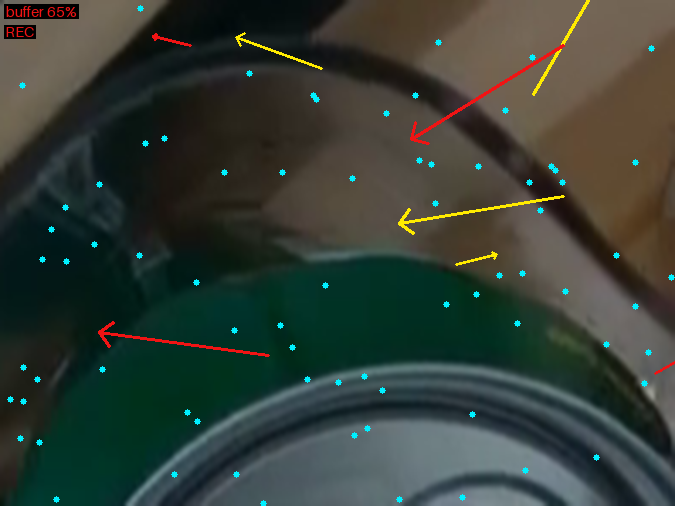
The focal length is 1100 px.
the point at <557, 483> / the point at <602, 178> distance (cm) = 13.3
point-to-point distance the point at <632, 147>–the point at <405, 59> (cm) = 4.4
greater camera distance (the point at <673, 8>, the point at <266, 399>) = point at <673, 8>
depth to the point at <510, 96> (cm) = 20.5
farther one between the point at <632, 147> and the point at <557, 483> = point at <632, 147>
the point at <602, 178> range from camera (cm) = 20.8
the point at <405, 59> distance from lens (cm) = 20.4
